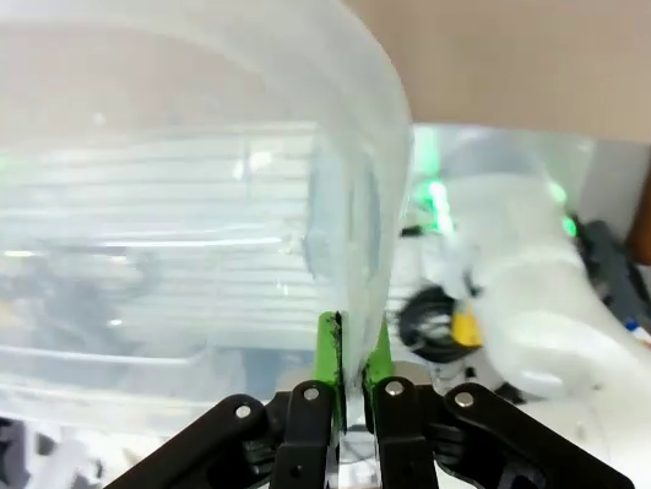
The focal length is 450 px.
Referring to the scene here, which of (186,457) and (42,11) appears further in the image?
(42,11)

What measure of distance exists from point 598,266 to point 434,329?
116.7 centimetres

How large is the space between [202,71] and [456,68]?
16.9cm

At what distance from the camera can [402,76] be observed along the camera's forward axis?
0.289m

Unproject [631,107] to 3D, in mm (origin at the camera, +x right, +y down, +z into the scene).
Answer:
(244, -110, 284)

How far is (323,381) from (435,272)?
1.644 ft

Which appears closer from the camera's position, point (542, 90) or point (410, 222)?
point (542, 90)

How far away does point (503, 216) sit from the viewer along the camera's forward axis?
395 mm

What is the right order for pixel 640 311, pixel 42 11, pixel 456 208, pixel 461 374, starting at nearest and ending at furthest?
pixel 42 11, pixel 456 208, pixel 461 374, pixel 640 311

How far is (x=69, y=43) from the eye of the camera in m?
0.228

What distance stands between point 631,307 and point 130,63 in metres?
1.575

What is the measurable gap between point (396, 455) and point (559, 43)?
295mm

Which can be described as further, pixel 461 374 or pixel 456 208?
pixel 461 374

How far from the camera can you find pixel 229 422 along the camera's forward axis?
10.0cm

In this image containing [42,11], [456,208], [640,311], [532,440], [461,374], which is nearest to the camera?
[532,440]

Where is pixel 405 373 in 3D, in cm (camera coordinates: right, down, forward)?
(2.2, 3.5, 11.7)

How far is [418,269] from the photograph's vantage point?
0.604 m

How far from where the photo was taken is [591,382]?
275 mm

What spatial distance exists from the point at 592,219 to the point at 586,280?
1.403m

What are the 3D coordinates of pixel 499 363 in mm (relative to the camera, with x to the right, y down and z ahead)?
(146, 101, 346)

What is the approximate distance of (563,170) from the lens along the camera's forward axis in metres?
0.469

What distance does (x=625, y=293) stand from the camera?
1.304 meters

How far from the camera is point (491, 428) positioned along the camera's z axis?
3.58 inches
